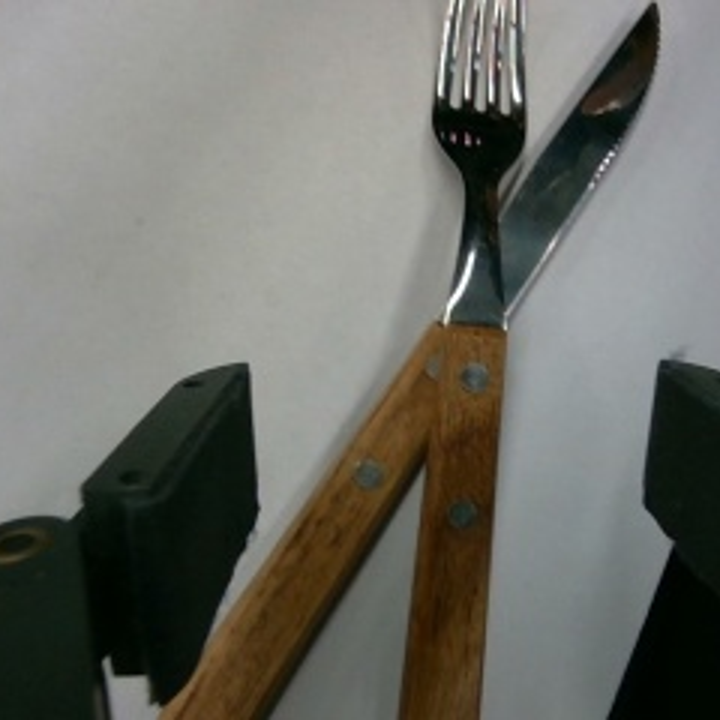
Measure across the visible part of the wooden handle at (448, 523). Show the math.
Actual span: about 1.3 cm
Edge pixels: (420, 521), (489, 527)
Span in the image = sqrt((489 - 420)^2 + (527 - 521)^2) = 69 px
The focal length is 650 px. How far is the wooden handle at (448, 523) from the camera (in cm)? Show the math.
Distance = focal length * actual span / span in the image = 650 * 1.3 / 69 = 12.2 cm
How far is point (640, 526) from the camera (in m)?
0.145
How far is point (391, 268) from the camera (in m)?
0.155
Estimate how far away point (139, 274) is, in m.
0.150
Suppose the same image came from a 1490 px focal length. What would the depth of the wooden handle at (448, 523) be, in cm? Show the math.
Distance = focal length * actual span / span in the image = 1490 * 1.3 / 69 = 28.1 cm
